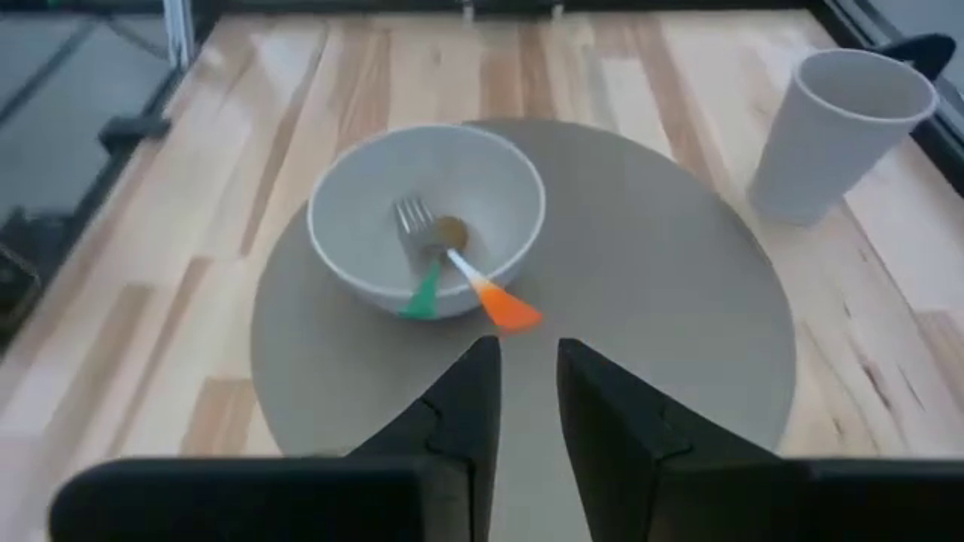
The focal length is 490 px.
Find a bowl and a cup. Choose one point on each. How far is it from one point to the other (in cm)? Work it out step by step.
Bowl: at (454, 164), depth: about 36.5 cm
Cup: at (862, 92), depth: about 33.8 cm
Gap in the image plane: about 28.9 cm
Depth gap = 36.5 - 33.8 = 2.7 cm
Distance = sqrt(gap in the image plane^2 + depth gap^2) = sqrt(28.9^2 + 2.7^2) = 29.0 cm
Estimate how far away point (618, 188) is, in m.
0.405
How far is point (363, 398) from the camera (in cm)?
30.1
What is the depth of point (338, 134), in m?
0.456
